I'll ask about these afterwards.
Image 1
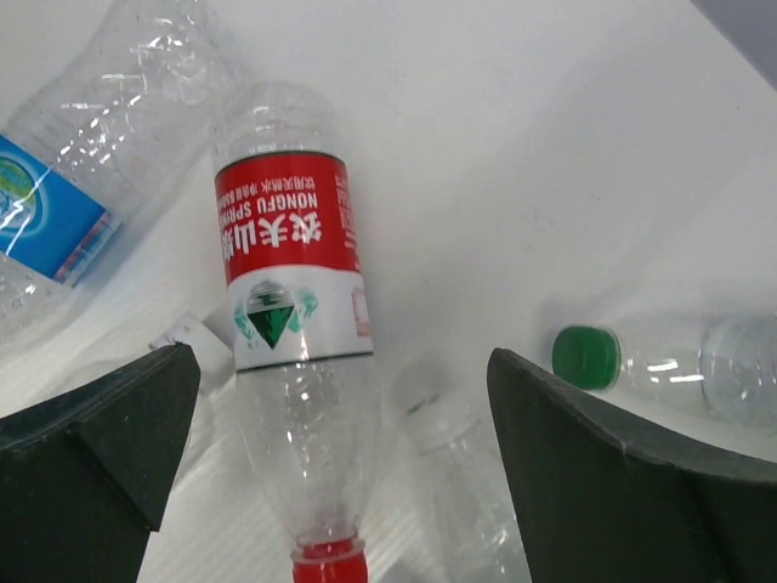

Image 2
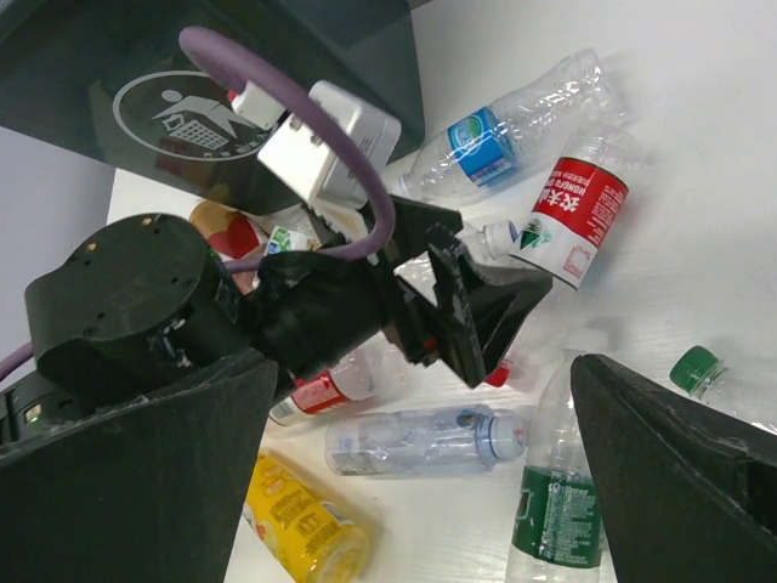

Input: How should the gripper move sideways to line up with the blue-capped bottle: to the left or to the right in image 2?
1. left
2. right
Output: 2.
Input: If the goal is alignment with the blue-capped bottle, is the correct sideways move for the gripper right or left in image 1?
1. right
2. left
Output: 2.
